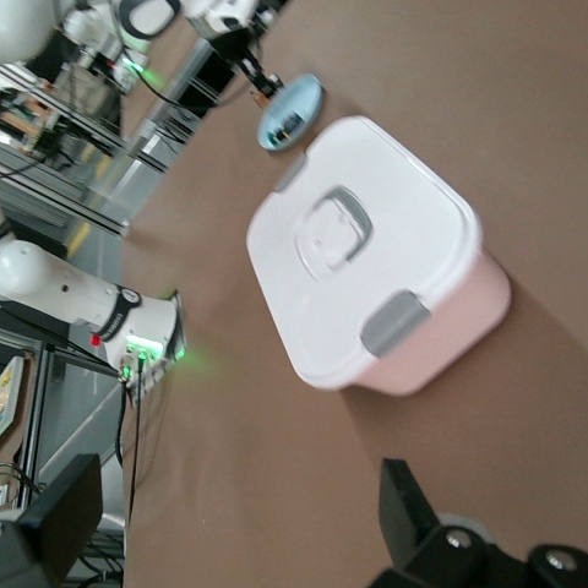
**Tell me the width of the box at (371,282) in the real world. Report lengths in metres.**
Close to 0.236 metres.

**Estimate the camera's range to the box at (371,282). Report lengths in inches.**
18.5 inches, roughly.

